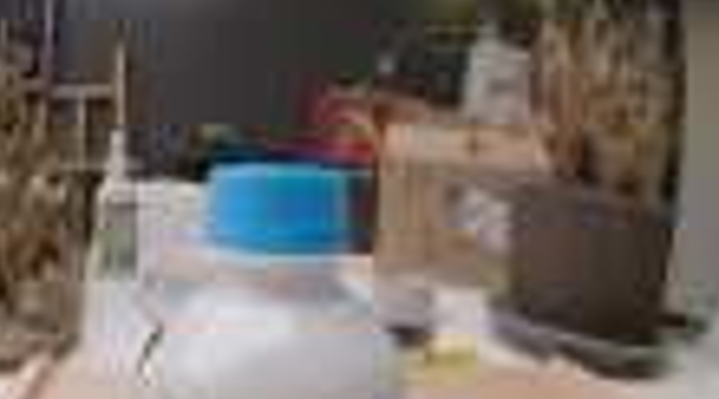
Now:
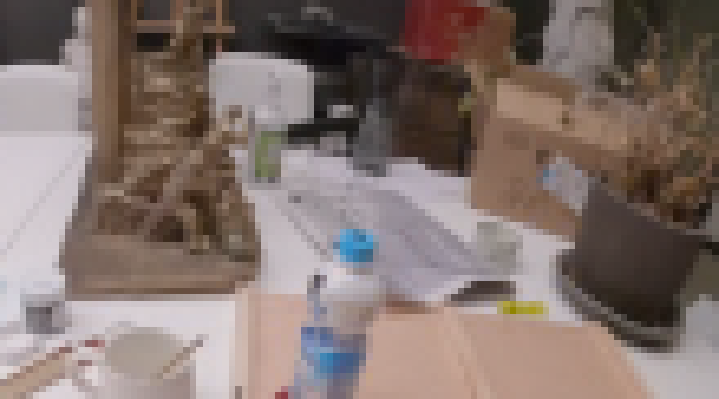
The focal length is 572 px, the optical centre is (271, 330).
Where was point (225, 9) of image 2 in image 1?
[129, 145]
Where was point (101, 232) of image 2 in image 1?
out of view
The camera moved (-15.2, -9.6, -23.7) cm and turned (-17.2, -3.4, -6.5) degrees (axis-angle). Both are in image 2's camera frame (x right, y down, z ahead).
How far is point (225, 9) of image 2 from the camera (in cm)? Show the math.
Same point in image 1: (129, 145)
Lens distortion: too large to triangulate
Depth ≈ 228.7 cm
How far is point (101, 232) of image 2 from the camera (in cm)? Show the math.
Same point in image 1: out of view, so can't triangulate
Depth ≈ 79.6 cm
